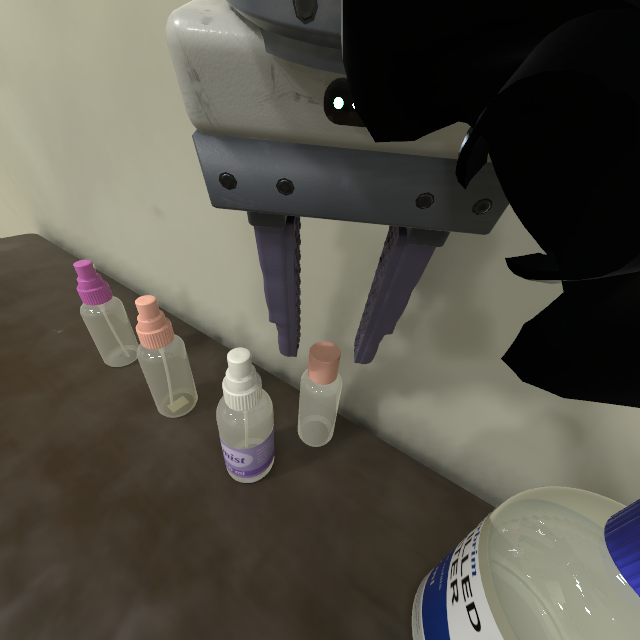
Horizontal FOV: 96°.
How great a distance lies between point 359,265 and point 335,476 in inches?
6.44

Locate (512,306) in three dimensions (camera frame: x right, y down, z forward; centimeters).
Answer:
(10.5, -0.7, 15.6)

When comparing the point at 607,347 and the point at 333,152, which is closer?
the point at 607,347

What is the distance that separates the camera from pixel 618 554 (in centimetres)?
7.6

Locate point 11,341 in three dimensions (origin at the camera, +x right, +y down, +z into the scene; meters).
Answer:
(-0.339, 0.024, 0.313)

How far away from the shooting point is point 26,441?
0.742ft

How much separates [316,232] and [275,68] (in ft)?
0.496

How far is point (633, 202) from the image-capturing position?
0.051 ft

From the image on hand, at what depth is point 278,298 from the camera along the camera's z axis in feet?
0.427

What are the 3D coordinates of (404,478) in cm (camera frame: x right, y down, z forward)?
(6.7, 12.6, 22.7)

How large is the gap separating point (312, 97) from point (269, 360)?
278mm

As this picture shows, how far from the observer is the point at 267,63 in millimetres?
54

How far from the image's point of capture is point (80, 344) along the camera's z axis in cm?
31.8

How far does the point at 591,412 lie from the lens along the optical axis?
15.8cm

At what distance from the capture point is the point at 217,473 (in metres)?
0.218

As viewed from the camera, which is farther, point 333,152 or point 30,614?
point 30,614

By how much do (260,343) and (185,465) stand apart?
131 mm

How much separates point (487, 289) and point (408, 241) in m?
0.090

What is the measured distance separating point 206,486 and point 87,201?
0.409 metres

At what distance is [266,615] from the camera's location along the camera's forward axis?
15.9 centimetres

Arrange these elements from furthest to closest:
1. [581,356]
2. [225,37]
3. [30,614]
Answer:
1. [30,614]
2. [225,37]
3. [581,356]

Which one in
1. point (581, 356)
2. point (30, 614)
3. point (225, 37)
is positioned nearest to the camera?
point (581, 356)
